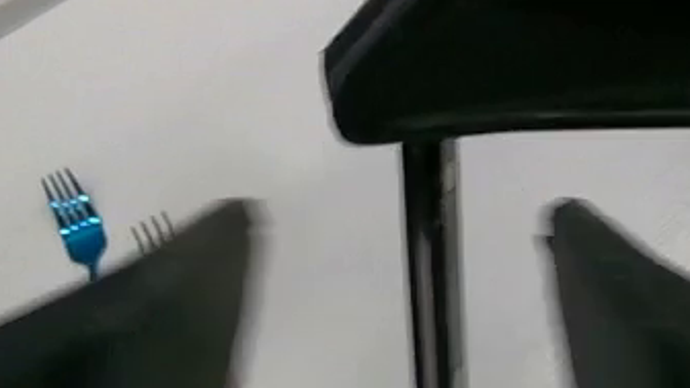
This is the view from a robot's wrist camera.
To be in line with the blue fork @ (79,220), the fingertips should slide 8.1 in to the left.
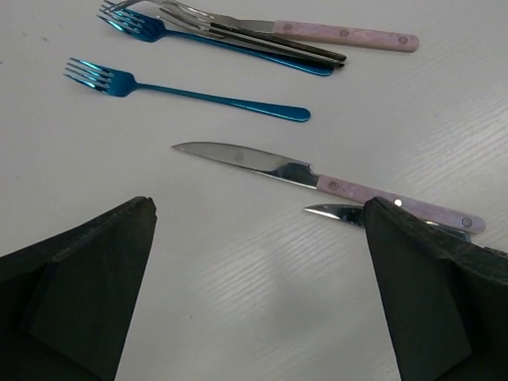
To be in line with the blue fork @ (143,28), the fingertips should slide 4.3 in to the left.
